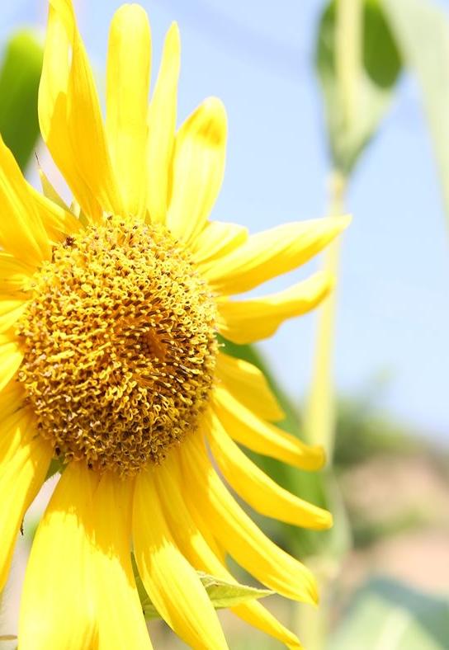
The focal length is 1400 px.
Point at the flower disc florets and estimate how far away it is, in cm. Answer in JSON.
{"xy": [119, 346], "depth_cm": 47.9}
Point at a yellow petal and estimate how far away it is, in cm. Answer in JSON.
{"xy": [129, 101], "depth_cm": 48.2}
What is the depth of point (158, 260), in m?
0.497
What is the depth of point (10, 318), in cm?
46.7
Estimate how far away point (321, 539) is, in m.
0.710
